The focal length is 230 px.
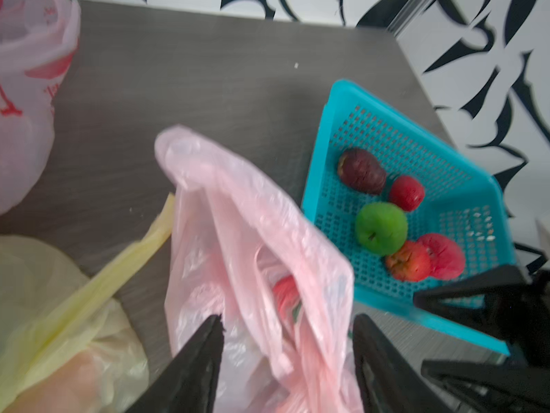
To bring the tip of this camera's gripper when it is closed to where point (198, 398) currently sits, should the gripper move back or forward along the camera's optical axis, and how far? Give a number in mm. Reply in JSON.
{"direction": "back", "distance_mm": 19}

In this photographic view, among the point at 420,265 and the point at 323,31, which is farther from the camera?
the point at 323,31

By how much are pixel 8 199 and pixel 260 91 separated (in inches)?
12.92

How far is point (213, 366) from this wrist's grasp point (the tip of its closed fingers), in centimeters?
2.8

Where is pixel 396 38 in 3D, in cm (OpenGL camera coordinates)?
(35.8, 46.4, -65.7)

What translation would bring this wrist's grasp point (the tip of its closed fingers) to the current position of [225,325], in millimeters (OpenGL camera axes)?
(-38, -31, -72)

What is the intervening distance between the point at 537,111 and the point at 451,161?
342 mm

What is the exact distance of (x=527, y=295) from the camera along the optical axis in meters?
0.173

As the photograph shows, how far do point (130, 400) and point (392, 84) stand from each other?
0.707 m

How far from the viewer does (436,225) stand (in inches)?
17.64

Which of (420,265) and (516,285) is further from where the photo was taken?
(420,265)

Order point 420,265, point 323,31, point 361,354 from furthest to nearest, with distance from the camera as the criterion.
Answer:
point 323,31, point 420,265, point 361,354

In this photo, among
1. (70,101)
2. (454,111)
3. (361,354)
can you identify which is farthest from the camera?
(454,111)

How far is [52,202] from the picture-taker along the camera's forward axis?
23.6 centimetres

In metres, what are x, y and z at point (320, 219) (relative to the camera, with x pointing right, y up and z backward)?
(0.070, -0.017, -0.348)

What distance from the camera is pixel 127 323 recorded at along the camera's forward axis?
0.226 meters

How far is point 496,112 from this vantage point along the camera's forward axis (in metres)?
0.554

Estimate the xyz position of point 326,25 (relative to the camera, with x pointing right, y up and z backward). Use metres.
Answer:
(0.122, 0.401, -0.531)

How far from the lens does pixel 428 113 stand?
23.41 inches

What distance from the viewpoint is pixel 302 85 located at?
1.415 ft

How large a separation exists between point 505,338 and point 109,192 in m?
0.400

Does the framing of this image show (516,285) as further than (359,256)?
No

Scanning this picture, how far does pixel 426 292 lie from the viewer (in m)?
0.197

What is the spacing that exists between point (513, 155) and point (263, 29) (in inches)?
25.68

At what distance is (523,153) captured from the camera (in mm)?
533

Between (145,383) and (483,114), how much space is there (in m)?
0.837

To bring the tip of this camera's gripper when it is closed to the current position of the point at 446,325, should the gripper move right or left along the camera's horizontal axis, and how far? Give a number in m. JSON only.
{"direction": "right", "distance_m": 0.155}
